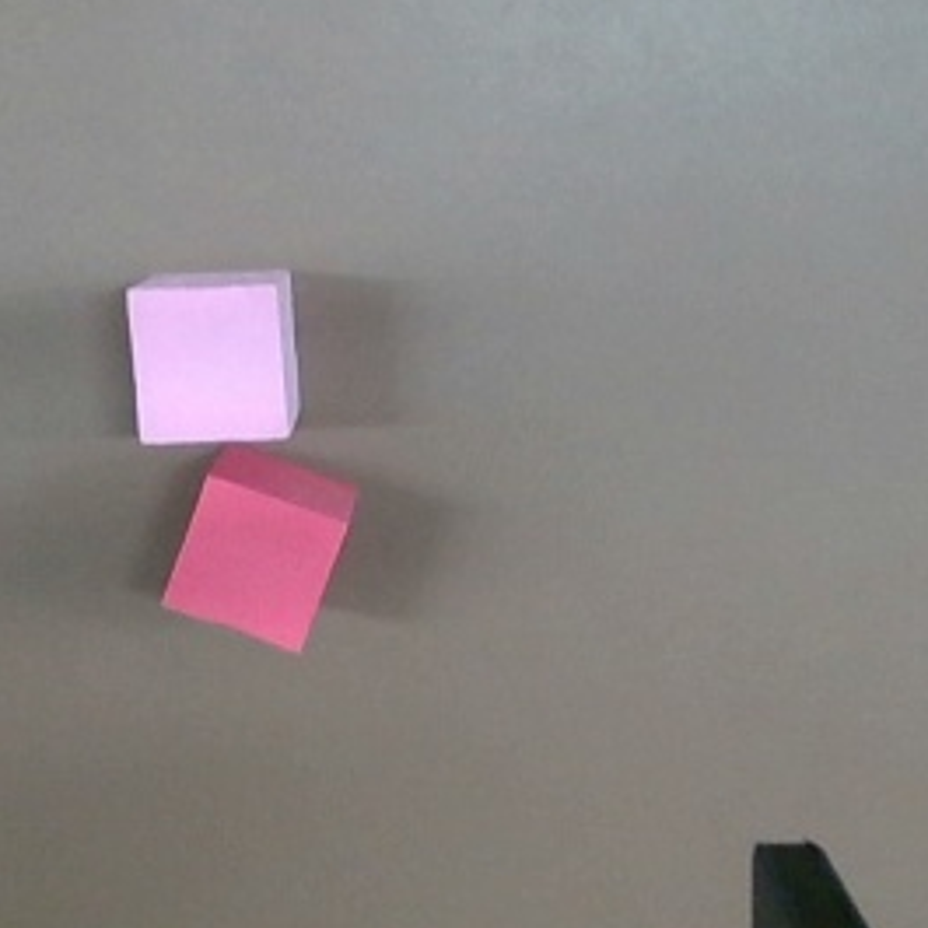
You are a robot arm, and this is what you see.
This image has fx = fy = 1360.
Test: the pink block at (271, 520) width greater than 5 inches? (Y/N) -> N.
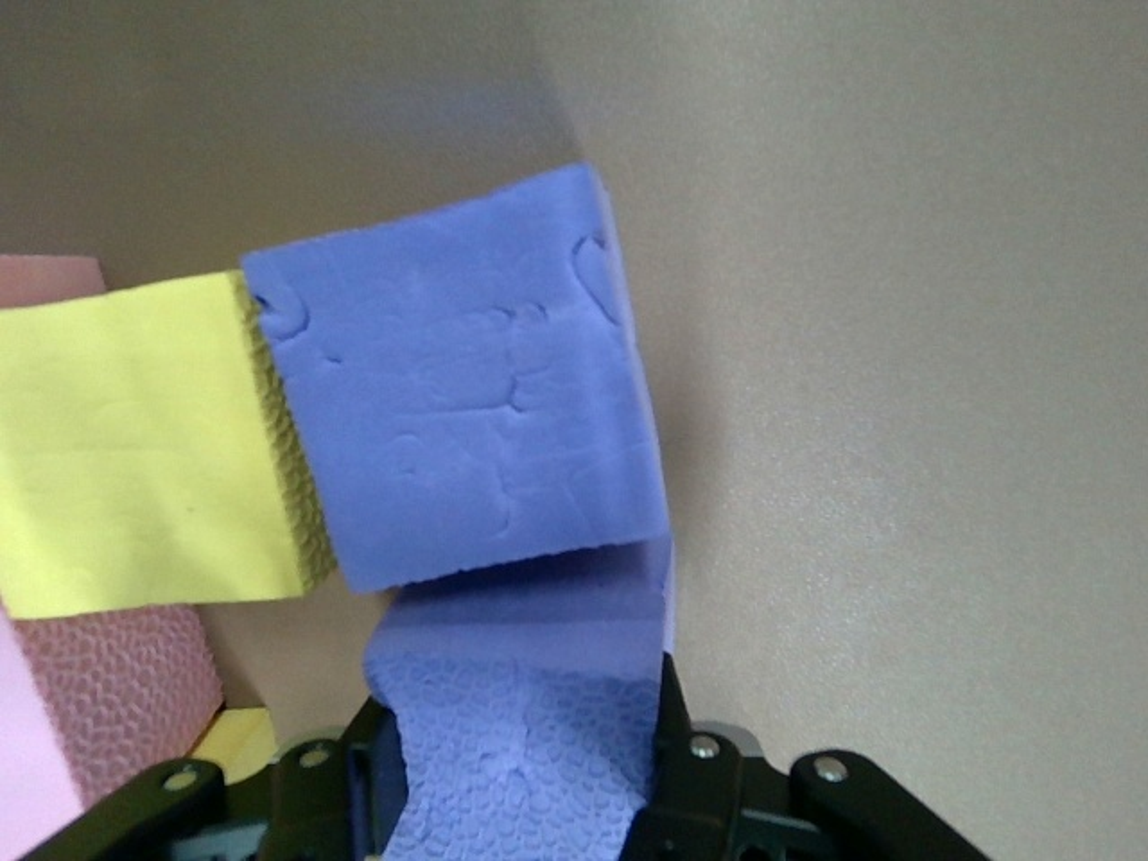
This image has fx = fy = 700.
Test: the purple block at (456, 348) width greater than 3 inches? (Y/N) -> N.
